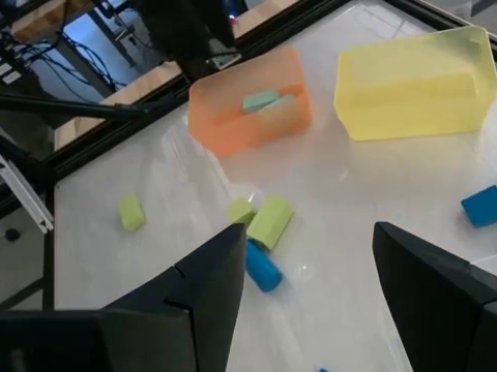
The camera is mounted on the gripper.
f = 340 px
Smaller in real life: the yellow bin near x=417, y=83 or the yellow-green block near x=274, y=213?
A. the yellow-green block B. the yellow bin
A
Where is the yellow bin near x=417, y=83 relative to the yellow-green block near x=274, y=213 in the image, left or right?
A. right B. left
A
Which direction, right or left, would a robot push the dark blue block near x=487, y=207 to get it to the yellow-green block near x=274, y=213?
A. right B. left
B
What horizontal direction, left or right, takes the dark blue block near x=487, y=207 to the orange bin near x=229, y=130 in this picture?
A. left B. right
A
